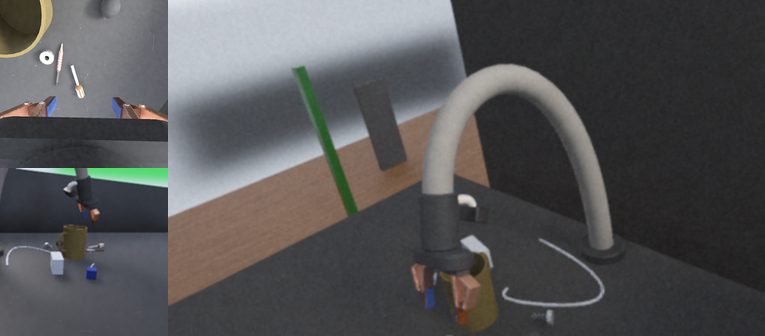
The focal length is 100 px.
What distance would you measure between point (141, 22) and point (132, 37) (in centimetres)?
3.0

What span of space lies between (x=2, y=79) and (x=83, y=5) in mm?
221

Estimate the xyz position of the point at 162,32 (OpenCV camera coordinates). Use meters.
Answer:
(0.175, -0.115, 0.233)

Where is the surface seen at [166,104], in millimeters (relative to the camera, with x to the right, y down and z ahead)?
(359, 89, 454)

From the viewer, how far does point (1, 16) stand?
16.0 centimetres

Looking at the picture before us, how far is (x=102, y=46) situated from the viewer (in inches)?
8.83

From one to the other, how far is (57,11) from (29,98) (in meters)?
0.21

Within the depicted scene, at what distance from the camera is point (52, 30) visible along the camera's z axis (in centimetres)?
18.9

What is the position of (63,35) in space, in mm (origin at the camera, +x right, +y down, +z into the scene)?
(-39, -94, 197)

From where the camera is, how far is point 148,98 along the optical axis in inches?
14.29

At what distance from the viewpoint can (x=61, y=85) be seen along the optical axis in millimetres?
262

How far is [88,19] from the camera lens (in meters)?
0.19

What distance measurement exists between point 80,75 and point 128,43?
13.0 cm

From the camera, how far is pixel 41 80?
9.64 inches

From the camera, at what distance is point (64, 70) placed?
0.790 ft

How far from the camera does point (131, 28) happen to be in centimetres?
21.5
